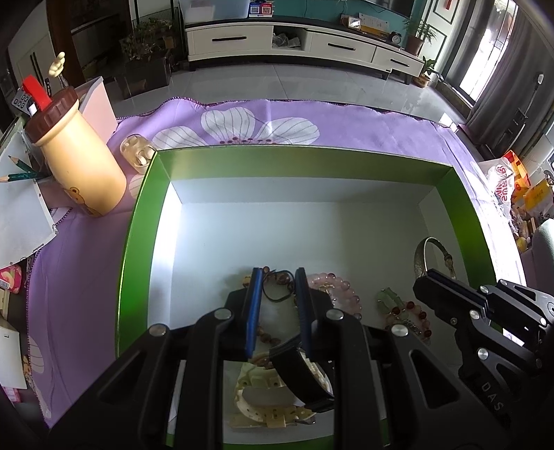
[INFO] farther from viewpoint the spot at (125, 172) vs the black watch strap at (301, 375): spot at (125, 172)
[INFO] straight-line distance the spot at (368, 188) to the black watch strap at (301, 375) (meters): 0.168
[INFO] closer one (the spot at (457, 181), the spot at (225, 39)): spot at (457, 181)
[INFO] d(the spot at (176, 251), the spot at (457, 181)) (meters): 0.277
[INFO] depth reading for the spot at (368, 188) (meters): 0.190
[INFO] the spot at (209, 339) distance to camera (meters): 0.064
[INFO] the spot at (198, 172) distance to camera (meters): 0.157
